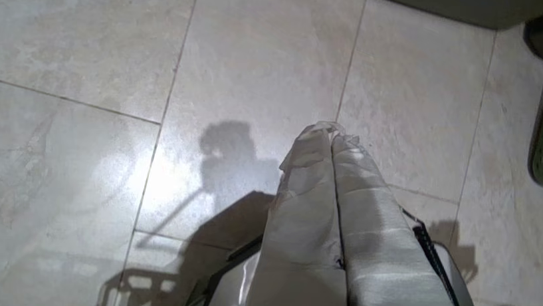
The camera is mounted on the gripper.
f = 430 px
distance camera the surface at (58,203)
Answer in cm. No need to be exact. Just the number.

83

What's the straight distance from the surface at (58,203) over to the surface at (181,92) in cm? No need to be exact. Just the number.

31

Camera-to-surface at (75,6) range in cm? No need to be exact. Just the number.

85

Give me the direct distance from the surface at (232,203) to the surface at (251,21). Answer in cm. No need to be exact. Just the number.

38

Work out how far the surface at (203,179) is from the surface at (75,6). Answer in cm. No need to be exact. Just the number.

41

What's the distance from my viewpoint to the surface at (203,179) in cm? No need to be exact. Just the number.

88

